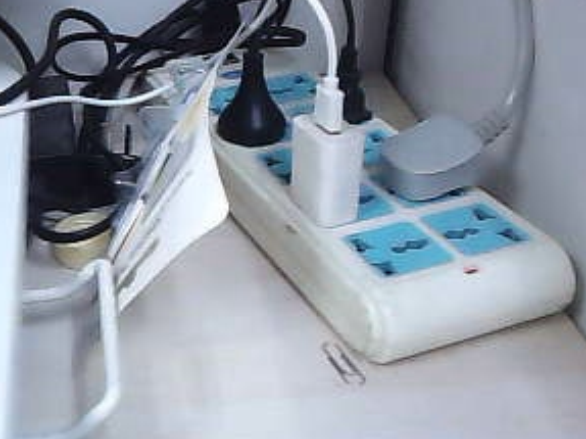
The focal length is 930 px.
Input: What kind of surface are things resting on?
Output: They are resting on a pale, light-coloured flat surface in a corner.
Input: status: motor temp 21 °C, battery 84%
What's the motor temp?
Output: The motor temperature is 21 °C.
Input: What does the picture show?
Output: It shows a white power strip with blue sockets and several plugs in it, next to tangled black and white cables, some papers and a paper clip.
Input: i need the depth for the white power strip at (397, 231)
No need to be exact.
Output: Roughly 17 inches.
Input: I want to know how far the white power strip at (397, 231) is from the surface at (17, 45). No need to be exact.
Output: Roughly 11 inches.
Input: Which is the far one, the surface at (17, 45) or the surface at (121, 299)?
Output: The surface at (17, 45).
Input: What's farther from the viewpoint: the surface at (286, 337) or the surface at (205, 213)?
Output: The surface at (286, 337).
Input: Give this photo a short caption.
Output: A crowded corner with plugs, a charger and tangled cables.
